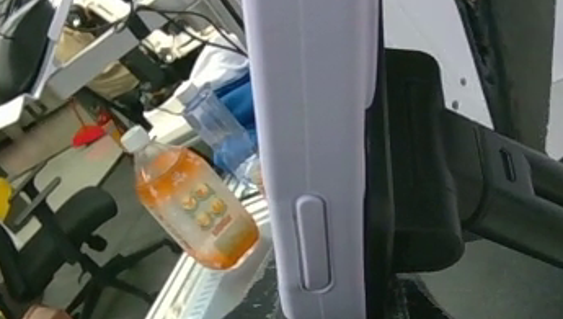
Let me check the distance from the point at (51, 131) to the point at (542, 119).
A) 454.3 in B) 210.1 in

B

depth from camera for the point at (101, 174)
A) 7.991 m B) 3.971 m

B

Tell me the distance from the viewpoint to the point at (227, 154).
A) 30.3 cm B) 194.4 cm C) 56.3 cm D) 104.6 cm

D

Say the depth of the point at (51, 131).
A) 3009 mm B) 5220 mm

B

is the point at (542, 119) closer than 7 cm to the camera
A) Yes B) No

B

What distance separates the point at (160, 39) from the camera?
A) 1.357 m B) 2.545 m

A

